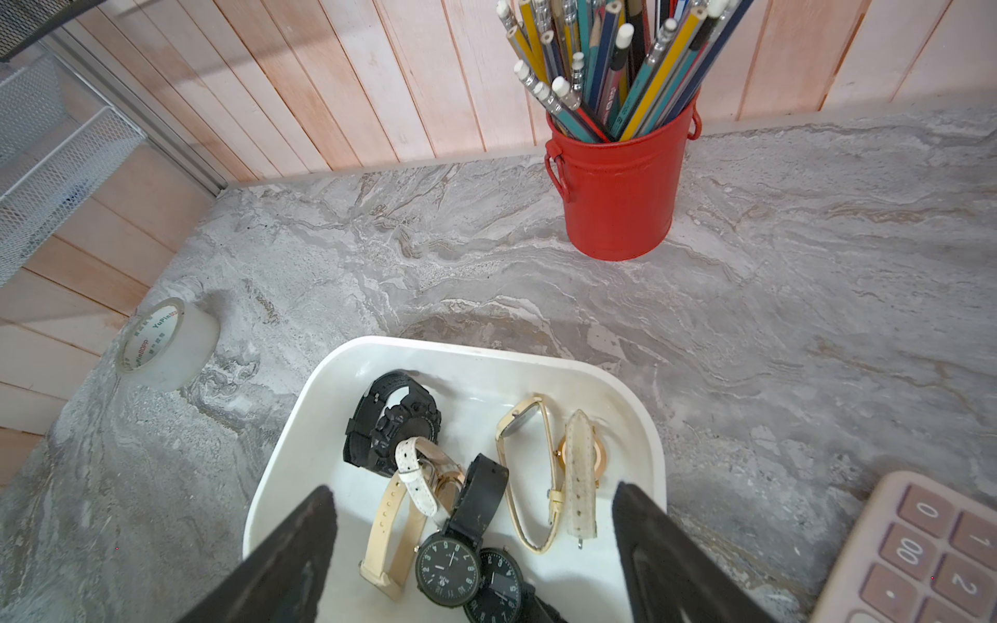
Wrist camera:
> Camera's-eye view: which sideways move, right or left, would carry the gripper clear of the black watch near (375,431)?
Right
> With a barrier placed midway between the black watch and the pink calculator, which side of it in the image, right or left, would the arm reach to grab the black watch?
Left
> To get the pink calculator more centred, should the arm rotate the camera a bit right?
Yes
